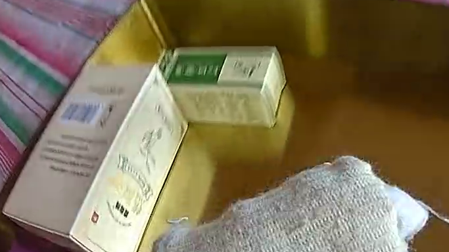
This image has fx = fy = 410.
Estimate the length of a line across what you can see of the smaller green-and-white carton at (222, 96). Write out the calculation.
True span ≈ 4.4 cm
Endpoints: (222, 46), (223, 124)
Span in pixels = sqrt((223 - 222)^2 + (124 - 46)^2) = 78 px
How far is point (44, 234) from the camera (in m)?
0.157
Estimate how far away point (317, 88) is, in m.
0.234
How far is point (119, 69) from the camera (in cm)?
20.0
